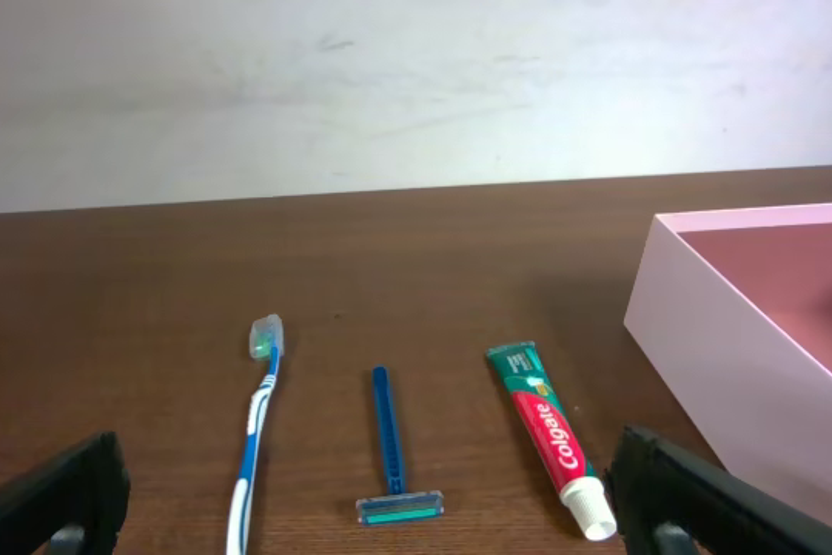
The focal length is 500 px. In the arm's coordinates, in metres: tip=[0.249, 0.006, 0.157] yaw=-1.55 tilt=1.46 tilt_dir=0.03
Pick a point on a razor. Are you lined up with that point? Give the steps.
Razor: pixel (385, 449)
Going straight down, the gripper lands: below the image
Gap right in the image ~ -0.002 m
Gap up in the image ~ 0.134 m
Image right, in the arm's axes = (cos(yaw), sin(yaw)) = (cos(-1.55), sin(-1.55)) = (0.021, -1.000)
Image up, in the arm's axes = (-sin(yaw), cos(yaw)) = (1.000, 0.021)
Move = gap right * image right + gap up * image up = -0.002 * (0.021, -1.000) + 0.134 * (1.000, 0.021) = (0.134, 0.005) m
New position = tip + move = (0.249, 0.006) + (0.134, 0.005) = (0.383, 0.011) m
Length of the move = sqrt(0.134**2 + 0.005**2) = 0.134 m
Lined up (within 0.02 m)? 0.134 >= 0.02, so no
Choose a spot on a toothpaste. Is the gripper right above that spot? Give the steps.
Toothpaste: pixel (549, 437)
Going straight down, the gripper lands: below the image
Gap right in the image ~ 0.091 m
Gap up in the image ~ 0.126 m
Image right, in the arm's axes = (cos(yaw), sin(yaw)) = (cos(-1.55), sin(-1.55)) = (0.021, -1.000)
Image up, in the arm's axes = (-sin(yaw), cos(yaw)) = (1.000, 0.021)
Move = gap right * image right + gap up * image up = 0.091 * (0.021, -1.000) + 0.126 * (1.000, 0.021) = (0.128, -0.088) m
New position = tip + move = (0.249, 0.006) + (0.128, -0.088) = (0.377, -0.082) m
Length of the move = sqrt(0.128**2 + (-0.088)**2) = 0.155 m
Lined up (within 0.02 m)? 0.155 >= 0.02, so no
